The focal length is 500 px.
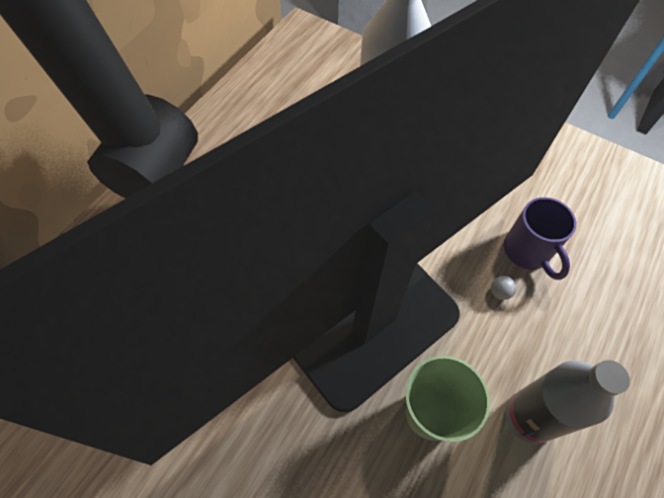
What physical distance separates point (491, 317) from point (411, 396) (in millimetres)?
164

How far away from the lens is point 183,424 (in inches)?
19.09

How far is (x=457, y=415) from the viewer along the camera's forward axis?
603 millimetres

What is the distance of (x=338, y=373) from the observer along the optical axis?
62.8 centimetres

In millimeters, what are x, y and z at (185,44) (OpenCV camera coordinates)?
(-246, -342, 833)

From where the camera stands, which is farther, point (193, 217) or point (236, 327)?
point (236, 327)

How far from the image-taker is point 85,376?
0.30 m

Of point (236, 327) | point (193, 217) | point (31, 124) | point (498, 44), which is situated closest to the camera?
point (193, 217)

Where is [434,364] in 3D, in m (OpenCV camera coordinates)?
(0.116, 0.131, 0.565)

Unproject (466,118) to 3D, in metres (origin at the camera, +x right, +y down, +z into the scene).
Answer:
(0.108, -0.104, 0.397)

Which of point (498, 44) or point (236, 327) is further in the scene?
point (236, 327)

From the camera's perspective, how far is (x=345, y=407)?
60.8 centimetres

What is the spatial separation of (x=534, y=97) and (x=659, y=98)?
66.79 inches

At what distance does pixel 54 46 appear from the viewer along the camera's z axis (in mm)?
458

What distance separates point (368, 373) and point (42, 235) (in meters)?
0.54

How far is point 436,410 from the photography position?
61.4cm

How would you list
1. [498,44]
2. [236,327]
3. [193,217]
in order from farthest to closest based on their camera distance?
[236,327], [498,44], [193,217]

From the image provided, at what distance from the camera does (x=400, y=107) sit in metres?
0.32

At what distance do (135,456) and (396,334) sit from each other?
0.34 metres

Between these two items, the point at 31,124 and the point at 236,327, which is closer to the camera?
the point at 236,327

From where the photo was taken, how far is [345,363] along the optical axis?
63.5 centimetres

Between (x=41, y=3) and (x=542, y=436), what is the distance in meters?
0.66

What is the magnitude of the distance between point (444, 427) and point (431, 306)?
0.508ft
